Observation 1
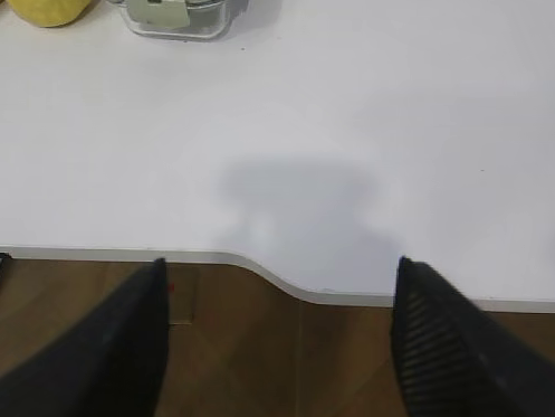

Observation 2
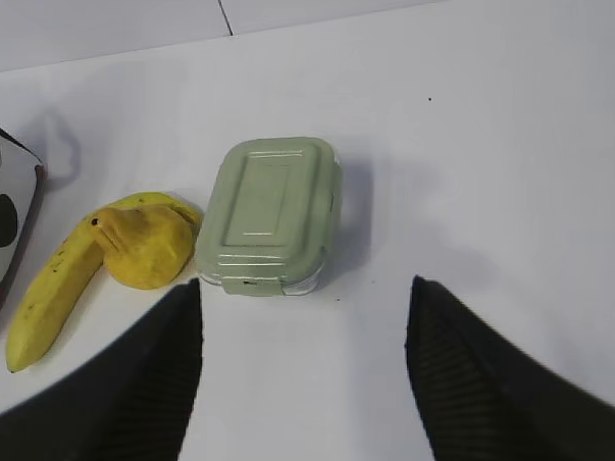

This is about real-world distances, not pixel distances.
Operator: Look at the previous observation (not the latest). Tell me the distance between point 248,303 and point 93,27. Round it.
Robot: about 80 cm
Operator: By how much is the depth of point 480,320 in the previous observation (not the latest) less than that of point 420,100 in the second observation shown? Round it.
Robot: 42 cm
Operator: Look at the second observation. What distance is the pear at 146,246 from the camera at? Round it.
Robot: about 40 cm
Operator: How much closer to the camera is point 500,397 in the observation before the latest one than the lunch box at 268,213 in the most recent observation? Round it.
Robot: 32 cm
